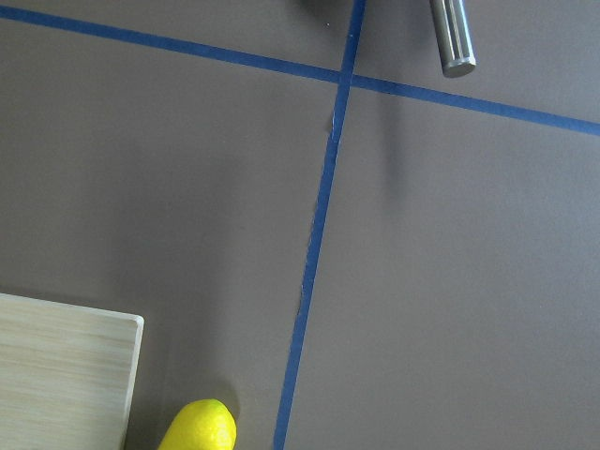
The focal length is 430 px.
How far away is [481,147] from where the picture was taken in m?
0.38

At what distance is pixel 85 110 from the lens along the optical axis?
359 millimetres

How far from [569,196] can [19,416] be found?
1.644 feet

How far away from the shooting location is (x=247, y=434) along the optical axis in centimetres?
37.0

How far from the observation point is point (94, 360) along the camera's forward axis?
0.35 metres

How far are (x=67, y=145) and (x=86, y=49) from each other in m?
0.08

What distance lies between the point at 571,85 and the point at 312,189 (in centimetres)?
24.8

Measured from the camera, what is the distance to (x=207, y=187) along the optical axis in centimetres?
36.5

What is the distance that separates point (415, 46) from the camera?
0.37 m

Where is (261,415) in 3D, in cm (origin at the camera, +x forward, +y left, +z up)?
(37.0, 3.4, -16.4)

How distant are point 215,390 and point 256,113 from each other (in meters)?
0.24

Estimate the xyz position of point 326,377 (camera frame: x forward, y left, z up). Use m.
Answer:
(0.373, -0.022, -0.132)

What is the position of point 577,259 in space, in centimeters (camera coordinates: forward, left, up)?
(38.5, -24.5, -3.2)

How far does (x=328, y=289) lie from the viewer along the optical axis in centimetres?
37.2

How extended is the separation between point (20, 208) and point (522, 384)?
0.46m

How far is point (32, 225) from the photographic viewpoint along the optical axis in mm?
358

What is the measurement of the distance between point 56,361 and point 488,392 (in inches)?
14.41

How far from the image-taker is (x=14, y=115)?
1.167 feet
